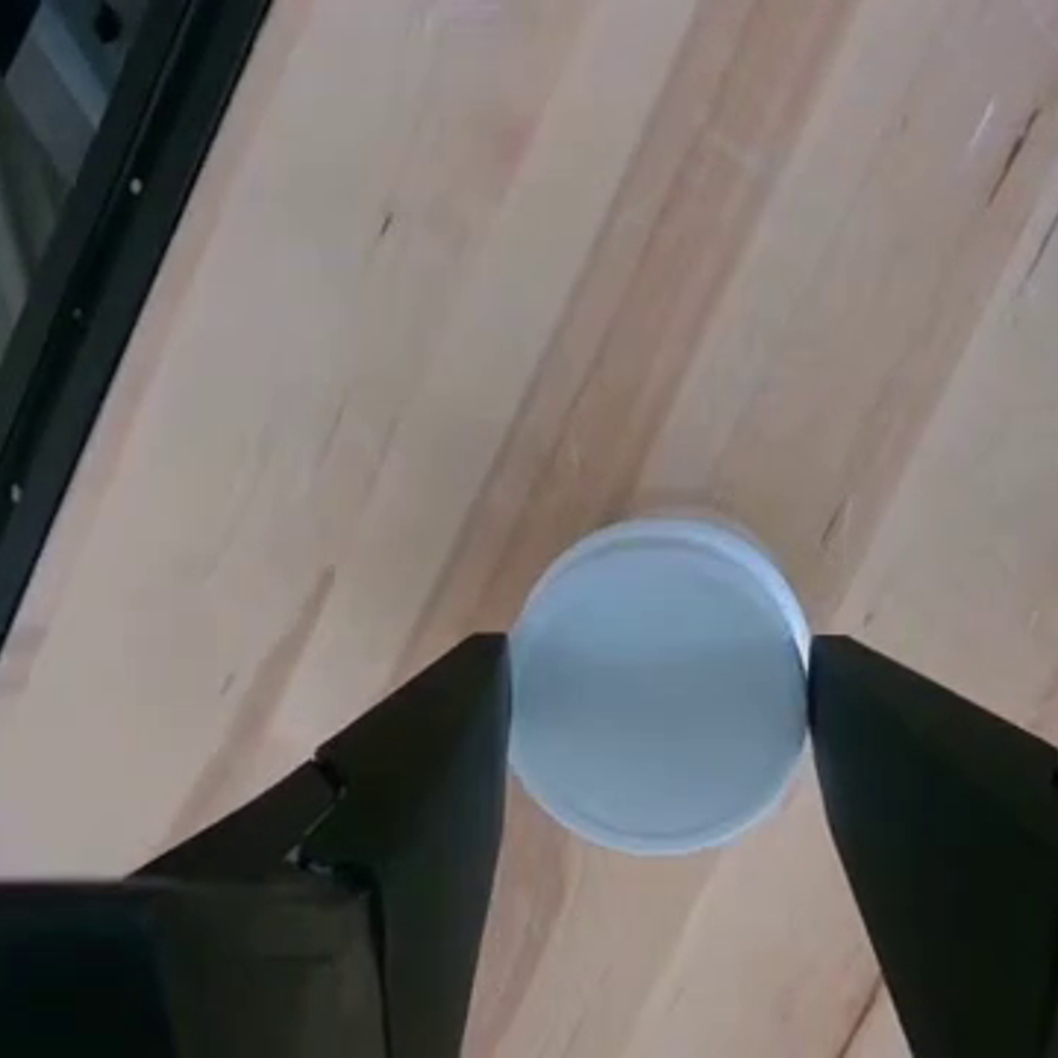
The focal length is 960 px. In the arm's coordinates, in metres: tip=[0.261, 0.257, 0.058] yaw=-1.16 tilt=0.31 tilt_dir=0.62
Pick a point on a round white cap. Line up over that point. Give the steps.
Round white cap: pixel (533, 706)
Going straight down, the gripper lands at: (678, 687)
Error right in the image: about -0.016 m
Error up in the image: about -0.003 m
Image right, in the arm's axes = (cos(yaw), sin(yaw)) = (cos(-1.16), sin(-1.16)) = (0.399, -0.917)
Image up, in the arm's axes = (-sin(yaw), cos(yaw)) = (0.917, 0.399)
Move = error right * image right + error up * image up = -0.016 * (0.399, -0.917) + (-0.003) * (0.917, 0.399) = (-0.009, 0.013) m
Target = tip + move = (0.261, 0.257) + (-0.009, 0.013) = (0.252, 0.270) m
Length of the move = sqrt((-0.009)^2 + 0.013^2) = 0.016 m
Already lined up (within 0.02 m)? 0.016 < 0.02, so yes
